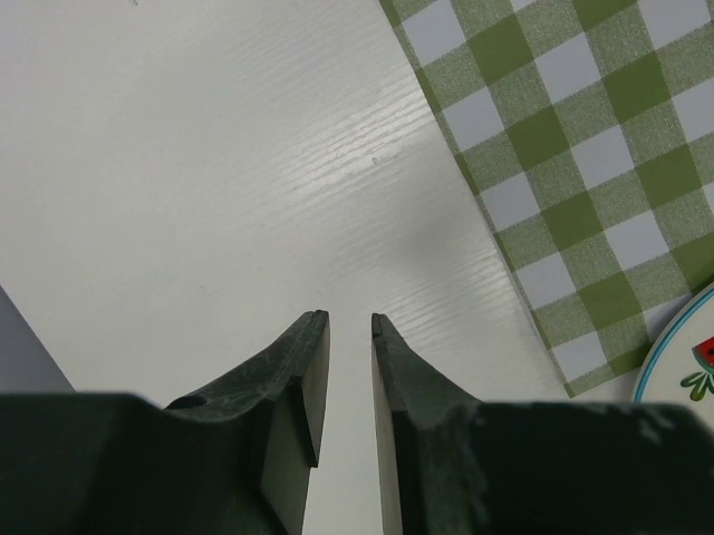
(1) If the plate seen at (677, 368) were pushed directly away from the centre of the photo, which way would it move in the image, right or left?
Solution: Right
(2) Is the green-and-white checked cloth seen at (573, 105) less or more of a hazard to an arm working on the left side of the view than to one on the right?
Solution: Less
